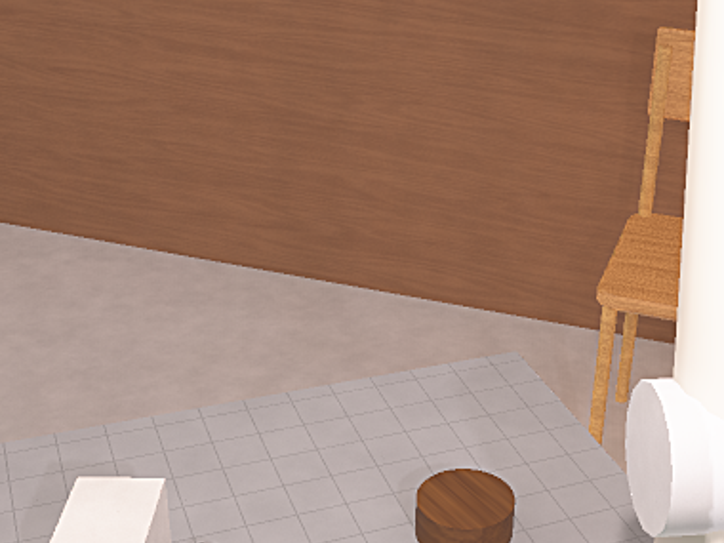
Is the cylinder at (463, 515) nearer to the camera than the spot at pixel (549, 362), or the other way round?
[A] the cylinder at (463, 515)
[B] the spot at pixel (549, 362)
[A]
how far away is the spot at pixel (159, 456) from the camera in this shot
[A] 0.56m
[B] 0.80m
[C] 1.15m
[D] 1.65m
[B]
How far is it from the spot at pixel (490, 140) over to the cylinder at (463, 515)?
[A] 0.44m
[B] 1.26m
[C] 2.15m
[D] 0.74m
[C]
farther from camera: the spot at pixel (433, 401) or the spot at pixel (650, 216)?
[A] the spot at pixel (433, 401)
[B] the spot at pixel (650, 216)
[B]
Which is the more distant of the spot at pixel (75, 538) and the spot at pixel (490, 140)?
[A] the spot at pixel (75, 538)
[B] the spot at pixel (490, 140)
[B]
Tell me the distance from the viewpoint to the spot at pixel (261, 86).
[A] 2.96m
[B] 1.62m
[A]
